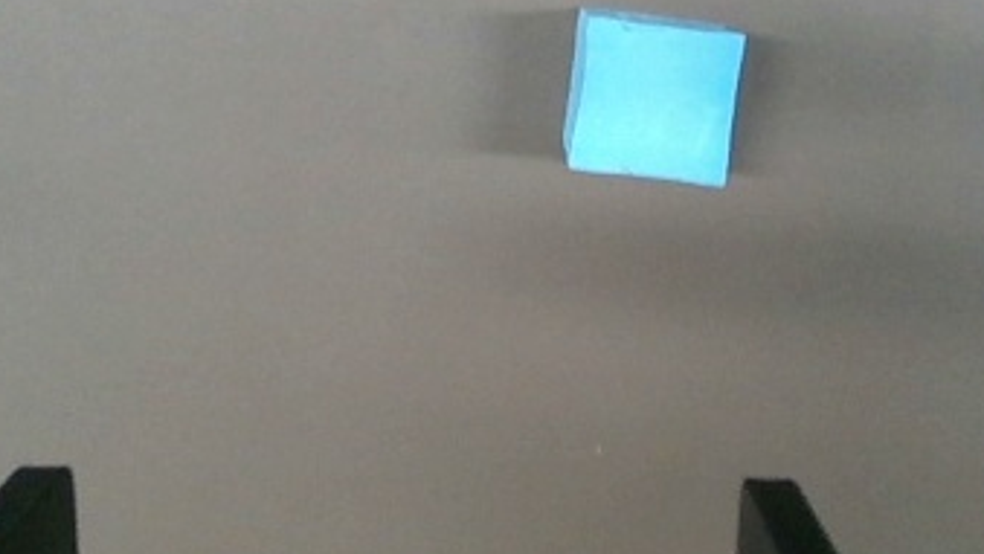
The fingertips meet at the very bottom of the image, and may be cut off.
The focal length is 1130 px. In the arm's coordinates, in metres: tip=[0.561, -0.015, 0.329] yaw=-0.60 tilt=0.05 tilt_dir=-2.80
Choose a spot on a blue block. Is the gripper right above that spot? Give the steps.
Blue block: at (654, 88)
Where the gripper would land: (478, 160)
Offset right in the image ≈ 0.070 m
Offset up in the image ≈ 0.037 m
Image right, in the arm's axes = (cos(yaw), sin(yaw)) = (cos(-0.60), sin(-0.60)) = (0.825, -0.565)
Image up, in the arm's axes = (-sin(yaw), cos(yaw)) = (0.565, 0.825)
Move = offset right * image right + offset up * image up = 0.070 * (0.825, -0.565) + 0.037 * (0.565, 0.825) = (0.079, -0.009) m
Target = tip + move = (0.561, -0.015) + (0.079, -0.009) = (0.640, -0.024) m
Length of the move = sqrt(0.079^2 + (-0.009)^2) = 0.080 m
Lined up (within 0.02 m)? 0.080 >= 0.02, so no
